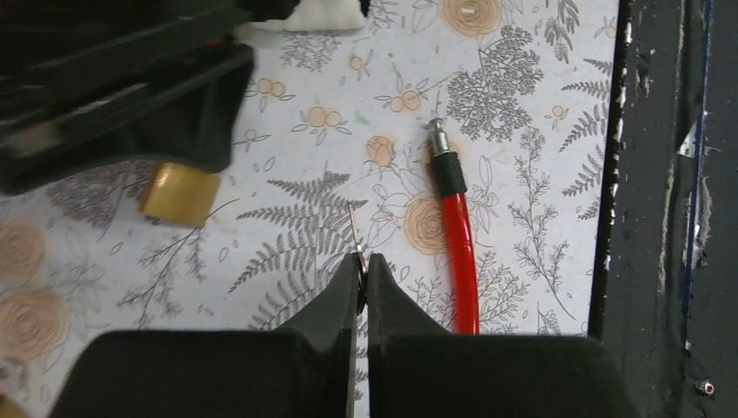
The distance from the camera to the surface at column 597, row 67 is 259 millimeters.
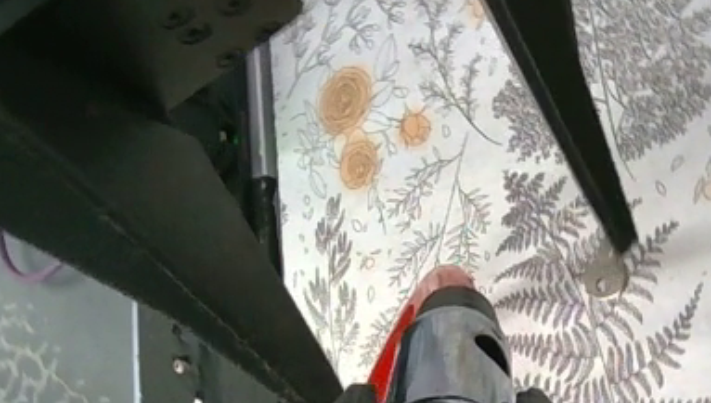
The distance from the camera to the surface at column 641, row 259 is 327 millimeters.
